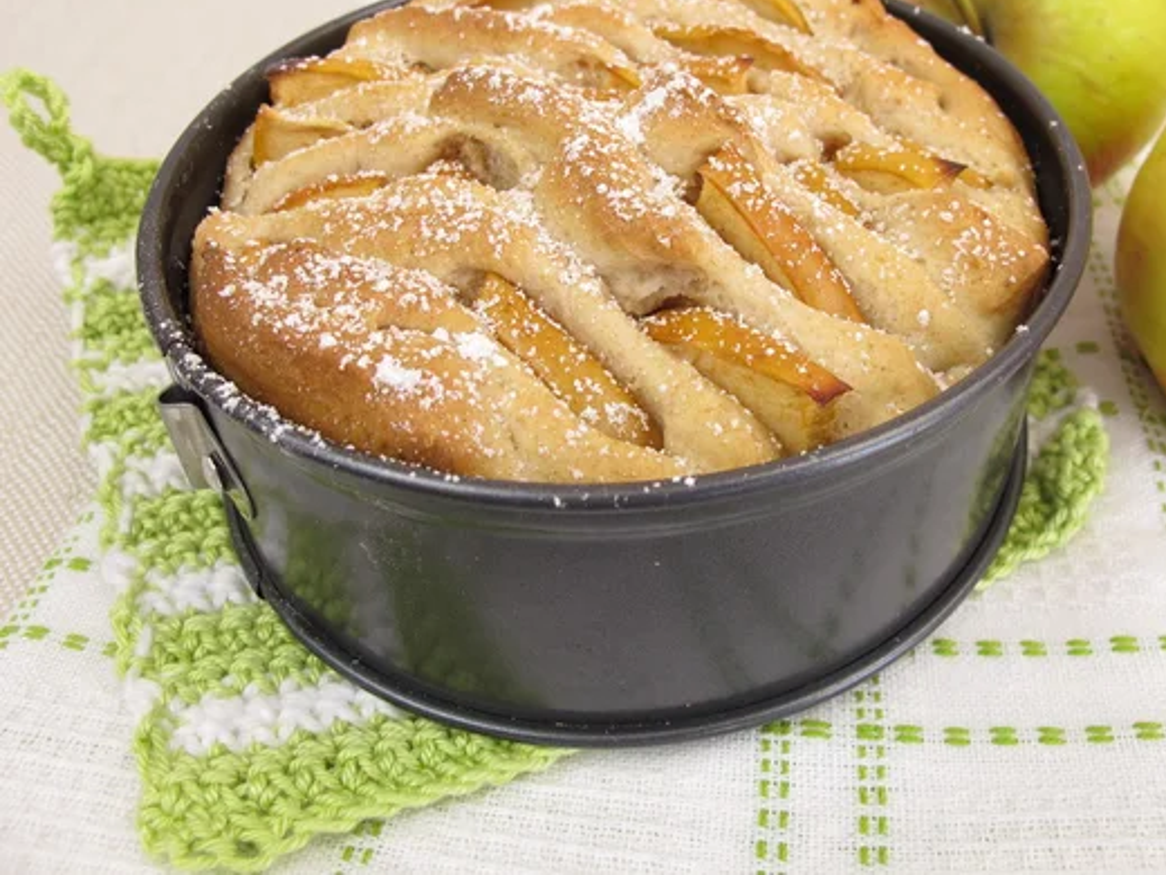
Which one is less deep in the scene, the green apple at (1052, 10) or the pan latch handle at (202, 449)? Answer in JSON.
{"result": "pan latch handle"}

What's the distance to the dark metal springform pan at (608, 555) from the camera position, in inches? Round it. Answer in JSON.
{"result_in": 14}

